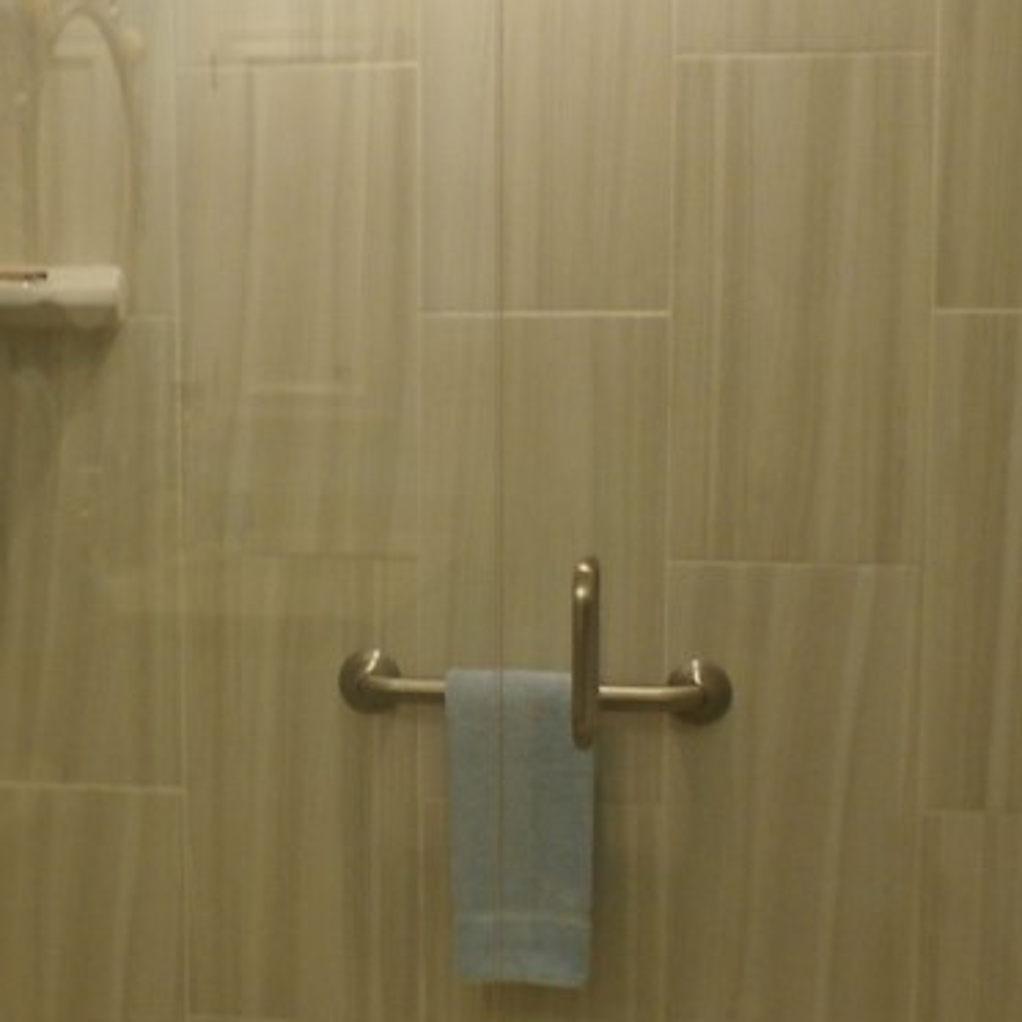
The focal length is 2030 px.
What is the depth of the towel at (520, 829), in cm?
249.3
